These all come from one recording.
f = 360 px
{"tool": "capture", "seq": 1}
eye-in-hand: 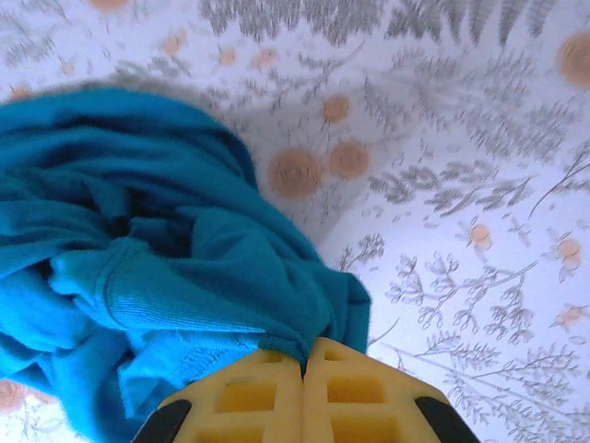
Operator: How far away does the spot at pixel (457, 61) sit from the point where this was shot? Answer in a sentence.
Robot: From the lens, the spot at pixel (457, 61) is about 10.0 inches away.
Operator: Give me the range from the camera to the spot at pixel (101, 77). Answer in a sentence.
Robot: The distance from the camera to the spot at pixel (101, 77) comes out to 11.3 inches.
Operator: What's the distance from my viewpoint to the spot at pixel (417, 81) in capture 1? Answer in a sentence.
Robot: The spot at pixel (417, 81) in capture 1 has a depth from the camera of 10.1 inches.
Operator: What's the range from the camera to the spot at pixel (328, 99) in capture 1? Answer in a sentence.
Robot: The camera sees the spot at pixel (328, 99) in capture 1 at a depth of 10.4 inches.
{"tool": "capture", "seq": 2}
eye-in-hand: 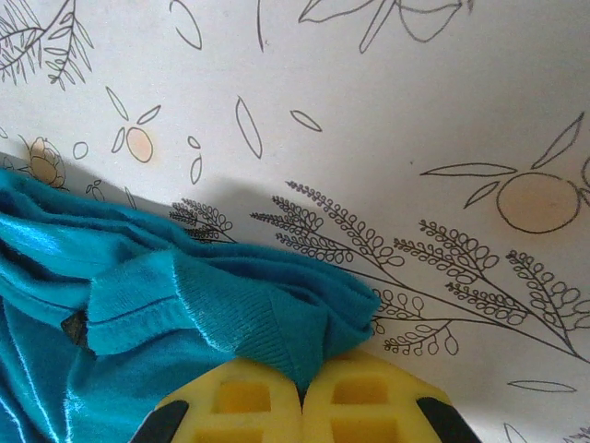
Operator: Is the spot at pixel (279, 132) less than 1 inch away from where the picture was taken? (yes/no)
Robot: No
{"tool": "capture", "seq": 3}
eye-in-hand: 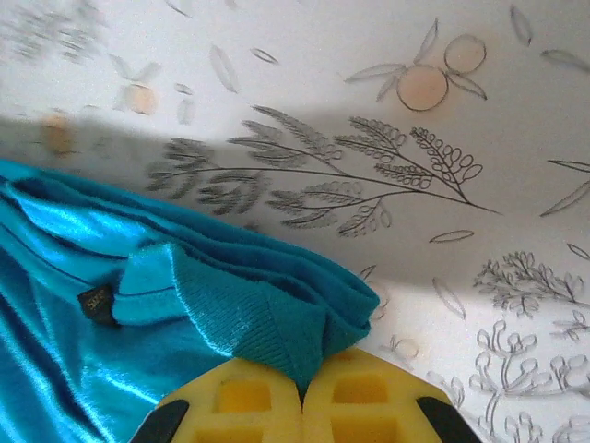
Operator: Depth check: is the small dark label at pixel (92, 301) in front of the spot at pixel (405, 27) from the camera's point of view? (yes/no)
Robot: No
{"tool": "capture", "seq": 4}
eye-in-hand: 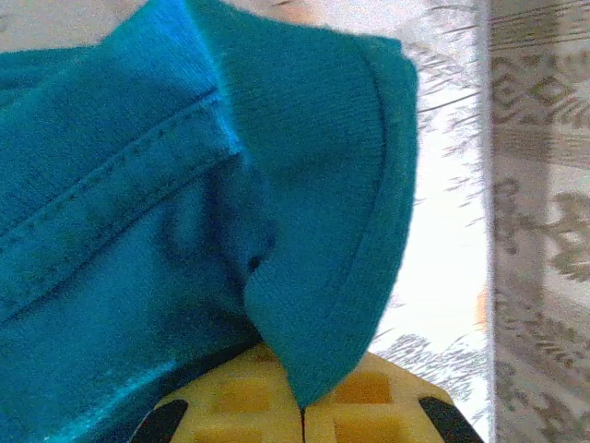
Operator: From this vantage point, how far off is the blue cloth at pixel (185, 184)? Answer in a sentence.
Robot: The blue cloth at pixel (185, 184) appears at a camera distance of 3.1 inches.
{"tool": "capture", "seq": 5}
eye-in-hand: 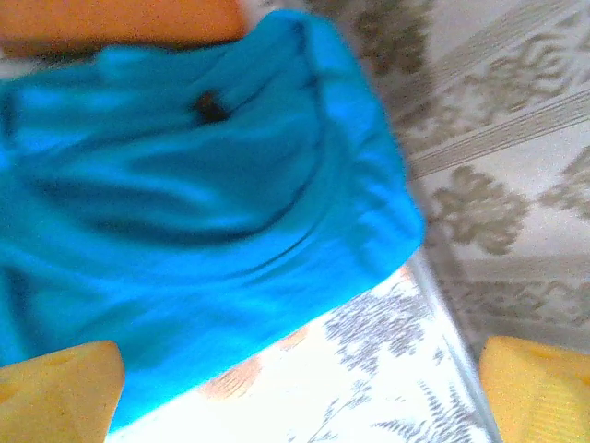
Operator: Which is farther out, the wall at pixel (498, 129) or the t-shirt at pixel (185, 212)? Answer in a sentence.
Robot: Of the wall at pixel (498, 129) and the t-shirt at pixel (185, 212), the one sitting further away is the wall.
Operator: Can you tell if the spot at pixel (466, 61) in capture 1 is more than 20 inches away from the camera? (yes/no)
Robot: No
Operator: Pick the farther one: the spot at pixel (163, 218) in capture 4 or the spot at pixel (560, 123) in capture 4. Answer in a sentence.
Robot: Ranking the spot at pixel (163, 218) in capture 4 and the spot at pixel (560, 123) in capture 4 by depth, the farther comes out as the spot at pixel (560, 123) in capture 4.
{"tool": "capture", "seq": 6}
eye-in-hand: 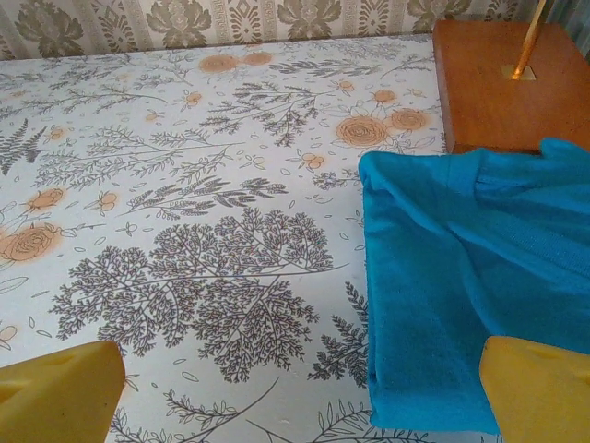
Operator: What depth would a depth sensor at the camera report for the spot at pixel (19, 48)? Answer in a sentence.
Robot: The distance between the lens and the spot at pixel (19, 48) is 15.7 inches.
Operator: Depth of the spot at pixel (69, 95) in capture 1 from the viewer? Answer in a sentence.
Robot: The picture puts the spot at pixel (69, 95) in capture 1 at a depth of 10.5 inches.
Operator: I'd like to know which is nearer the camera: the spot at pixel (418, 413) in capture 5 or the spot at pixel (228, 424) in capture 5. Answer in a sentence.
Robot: Out of the spot at pixel (418, 413) in capture 5 and the spot at pixel (228, 424) in capture 5, closest to the camera is the spot at pixel (228, 424) in capture 5.
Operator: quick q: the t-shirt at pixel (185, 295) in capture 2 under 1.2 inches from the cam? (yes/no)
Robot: No
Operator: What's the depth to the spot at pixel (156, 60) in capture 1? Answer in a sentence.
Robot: The spot at pixel (156, 60) in capture 1 lies at roughly 11.1 inches from the camera.
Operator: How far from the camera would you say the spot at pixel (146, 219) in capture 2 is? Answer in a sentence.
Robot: The depth of the spot at pixel (146, 219) in capture 2 is 4.0 inches.
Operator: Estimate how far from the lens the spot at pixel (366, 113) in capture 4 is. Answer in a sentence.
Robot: From the look of it, the spot at pixel (366, 113) in capture 4 is 2.7 inches from the camera.
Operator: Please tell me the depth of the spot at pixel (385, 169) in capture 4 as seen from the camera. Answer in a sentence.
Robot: The distance from the camera to the spot at pixel (385, 169) in capture 4 comes out to 2.6 inches.
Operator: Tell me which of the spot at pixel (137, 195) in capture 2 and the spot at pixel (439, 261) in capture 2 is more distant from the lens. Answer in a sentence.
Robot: Ranking the spot at pixel (137, 195) in capture 2 and the spot at pixel (439, 261) in capture 2 by depth, the farther comes out as the spot at pixel (137, 195) in capture 2.
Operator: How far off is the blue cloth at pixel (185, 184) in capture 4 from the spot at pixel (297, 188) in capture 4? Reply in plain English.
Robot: Straight-line distance, the spot at pixel (297, 188) in capture 4 to the blue cloth at pixel (185, 184) in capture 4: 1.0 inches.
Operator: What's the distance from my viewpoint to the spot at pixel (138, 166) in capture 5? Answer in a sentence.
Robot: The estimated depth of the spot at pixel (138, 166) in capture 5 from the camera is 5.7 inches.
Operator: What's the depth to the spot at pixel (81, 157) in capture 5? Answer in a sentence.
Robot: The distance from the camera to the spot at pixel (81, 157) in capture 5 is 5.6 inches.
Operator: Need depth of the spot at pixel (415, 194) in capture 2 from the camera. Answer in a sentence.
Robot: The camera sees the spot at pixel (415, 194) in capture 2 at a depth of 2.6 inches.
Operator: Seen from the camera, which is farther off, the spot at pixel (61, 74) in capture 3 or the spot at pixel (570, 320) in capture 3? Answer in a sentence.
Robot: Out of the spot at pixel (61, 74) in capture 3 and the spot at pixel (570, 320) in capture 3, the one further from the camera is the spot at pixel (61, 74) in capture 3.
